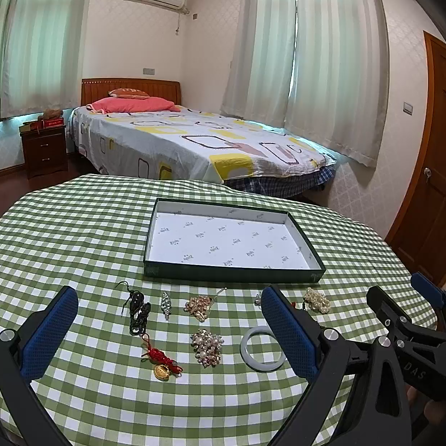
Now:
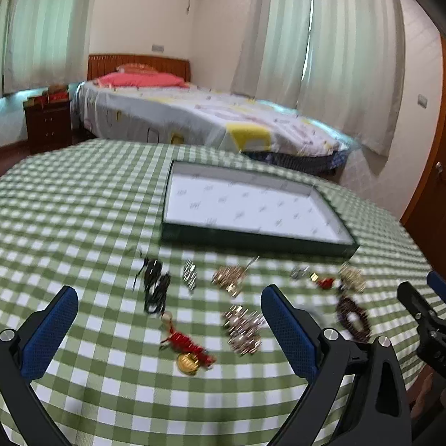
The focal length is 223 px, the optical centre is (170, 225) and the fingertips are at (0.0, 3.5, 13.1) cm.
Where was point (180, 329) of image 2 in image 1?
[156, 347]
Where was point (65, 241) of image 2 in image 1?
[66, 276]
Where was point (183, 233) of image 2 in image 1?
[162, 269]
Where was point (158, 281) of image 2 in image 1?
[141, 309]
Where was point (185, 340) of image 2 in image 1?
[160, 355]
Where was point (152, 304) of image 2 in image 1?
[136, 327]
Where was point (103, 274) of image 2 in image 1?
[98, 304]
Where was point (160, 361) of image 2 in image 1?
[141, 370]
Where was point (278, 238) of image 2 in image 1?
[246, 270]
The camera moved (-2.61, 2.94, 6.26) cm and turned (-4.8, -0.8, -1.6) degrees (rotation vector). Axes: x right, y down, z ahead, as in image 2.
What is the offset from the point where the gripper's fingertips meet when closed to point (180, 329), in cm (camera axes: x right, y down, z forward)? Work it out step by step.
Match in image 1: (156, 347)
Lens distortion: too large to triangulate
Depth by eye ≈ 19.7 cm
Right of the camera ≈ 0.9 cm
Down from the camera ≈ 10.0 cm
Offset = (right, down, depth) - fingertips = (0.9, 10.0, 19.7) - (0.0, 3.5, 13.1) = (0.9, 6.5, 6.6) cm
Between the fingers? no
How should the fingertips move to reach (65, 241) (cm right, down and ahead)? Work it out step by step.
Match in image 1: (66, 276)
Lens distortion: too large to triangulate
Depth by eye ≈ 27.3 cm
Right of the camera ≈ -14.0 cm
Down from the camera ≈ 2.1 cm
Offset = (right, down, depth) - fingertips = (-14.0, 2.1, 27.3) - (0.0, 3.5, 13.1) = (-14.0, -1.4, 14.2) cm
Between the fingers? no
